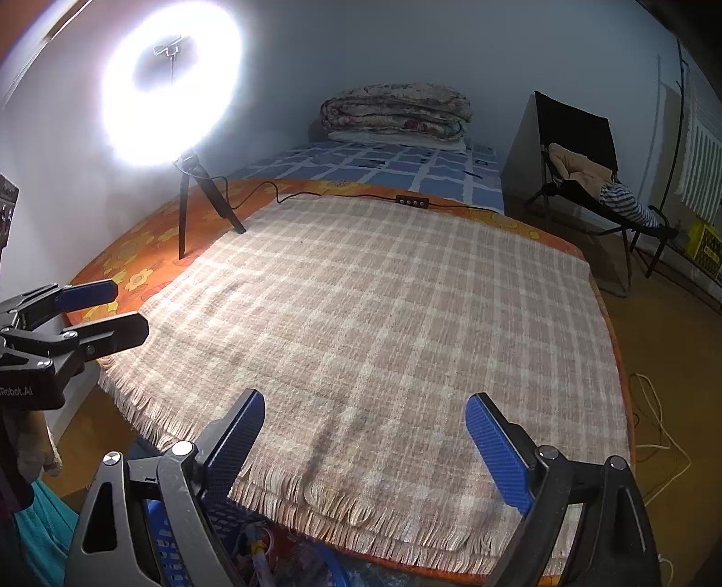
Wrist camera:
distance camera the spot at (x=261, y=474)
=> 18.2 cm
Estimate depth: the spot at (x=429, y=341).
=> 28.4 cm
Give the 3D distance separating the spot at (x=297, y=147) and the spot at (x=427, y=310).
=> 122.8 cm
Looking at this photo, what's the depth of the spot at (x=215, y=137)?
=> 84.8 cm
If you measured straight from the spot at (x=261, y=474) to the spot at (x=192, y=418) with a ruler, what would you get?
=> 9.2 cm
